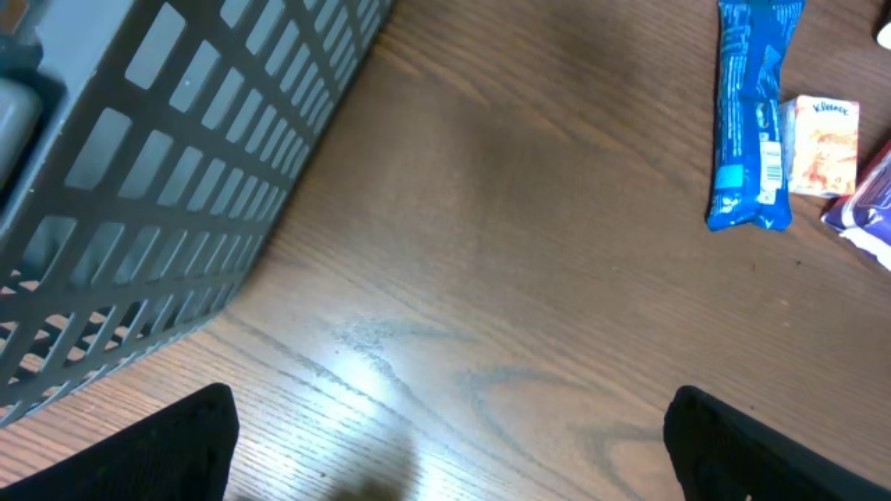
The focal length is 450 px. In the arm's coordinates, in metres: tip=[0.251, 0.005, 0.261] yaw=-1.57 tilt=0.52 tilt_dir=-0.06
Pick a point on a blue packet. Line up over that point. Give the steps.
Blue packet: at (759, 21)
Where the gripper would land: (435, 315)
Offset right in the image ≈ 0.257 m
Offset up in the image ≈ 0.237 m
Image right, in the arm's axes = (cos(yaw), sin(yaw)) = (cos(-1.57), sin(-1.57)) = (0.001, -1.000)
Image up, in the arm's axes = (-sin(yaw), cos(yaw)) = (1.000, 0.001)
Move = offset right * image right + offset up * image up = 0.257 * (0.001, -1.000) + 0.237 * (1.000, 0.001) = (0.237, -0.257) m
Goal = tip + move = (0.251, 0.005) + (0.237, -0.257) = (0.488, -0.252) m
Length of the move = sqrt(0.237^2 + (-0.257)^2) = 0.350 m
Lined up before the move (within 0.02 m)? 0.350 >= 0.02, so no
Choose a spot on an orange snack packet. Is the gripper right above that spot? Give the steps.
Orange snack packet: at (822, 120)
Where the gripper would land: (435, 315)
Offset right in the image ≈ 0.302 m
Offset up in the image ≈ 0.157 m
Image right, in the arm's axes = (cos(yaw), sin(yaw)) = (cos(-1.57), sin(-1.57)) = (0.001, -1.000)
Image up, in the arm's axes = (-sin(yaw), cos(yaw)) = (1.000, 0.001)
Move = offset right * image right + offset up * image up = 0.302 * (0.001, -1.000) + 0.157 * (1.000, 0.001) = (0.157, -0.302) m
Goal = tip + move = (0.251, 0.005) + (0.157, -0.302) = (0.408, -0.297) m
Length of the move = sqrt(0.157^2 + (-0.302)^2) = 0.340 m
Lined up (within 0.02 m)? 0.340 >= 0.02, so no
